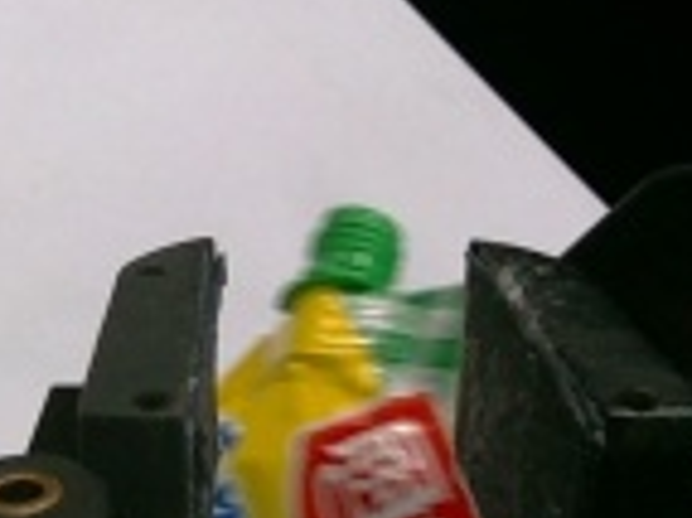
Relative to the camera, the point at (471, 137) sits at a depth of 579 mm.
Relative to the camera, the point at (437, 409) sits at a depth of 156 mm.
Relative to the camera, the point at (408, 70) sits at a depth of 582 mm.
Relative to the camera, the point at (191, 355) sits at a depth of 87 mm.
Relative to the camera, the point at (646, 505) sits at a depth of 79 mm.
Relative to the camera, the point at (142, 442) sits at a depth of 76 mm.
